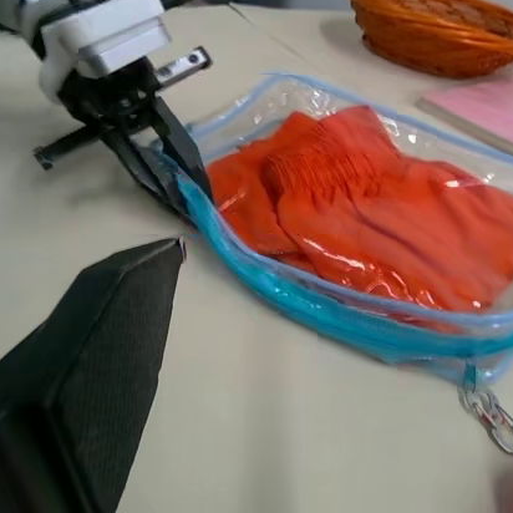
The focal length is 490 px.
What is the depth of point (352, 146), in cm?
35.2
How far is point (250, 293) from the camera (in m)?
0.260
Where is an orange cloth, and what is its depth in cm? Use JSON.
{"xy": [324, 198], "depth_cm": 30.7}
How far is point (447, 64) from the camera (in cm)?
63.6
